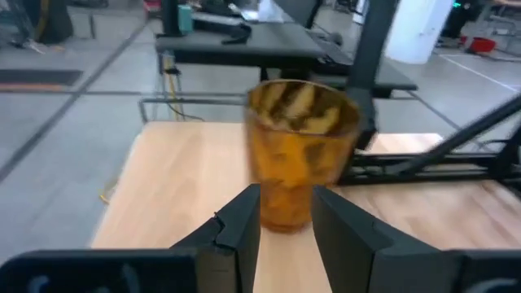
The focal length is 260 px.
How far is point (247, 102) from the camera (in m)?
0.194
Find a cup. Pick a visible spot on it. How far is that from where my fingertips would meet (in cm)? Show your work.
Where the fingertips would meet: at (287, 195), depth ≈ 11.0 cm
Cup: at (303, 116), depth ≈ 22.9 cm
Forward = object depth − fingertip depth = 22.9 − 11.0 = 11.9 cm
Right of the fingertips ≈ 2.5 cm
Down from the fingertips ≈ -4.7 cm
Distance = √(forward² + right² + down²) = √(11.9² + 2.5² + (-4.7)²) = 13.0 cm
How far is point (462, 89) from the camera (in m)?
3.314
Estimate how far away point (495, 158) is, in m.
0.548
